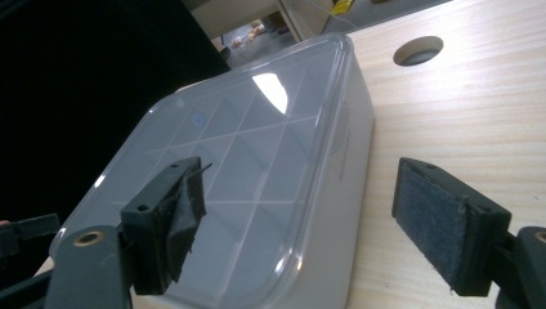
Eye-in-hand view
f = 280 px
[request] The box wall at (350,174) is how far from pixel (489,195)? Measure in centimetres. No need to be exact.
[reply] 9 cm.
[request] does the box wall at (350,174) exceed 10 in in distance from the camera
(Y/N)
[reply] N.
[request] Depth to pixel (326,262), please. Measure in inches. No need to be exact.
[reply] 7 in.
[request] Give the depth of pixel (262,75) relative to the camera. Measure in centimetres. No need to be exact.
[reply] 31 cm.
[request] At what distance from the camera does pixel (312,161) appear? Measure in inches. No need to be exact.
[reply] 7 in.
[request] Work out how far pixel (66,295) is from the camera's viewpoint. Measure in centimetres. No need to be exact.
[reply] 5 cm.
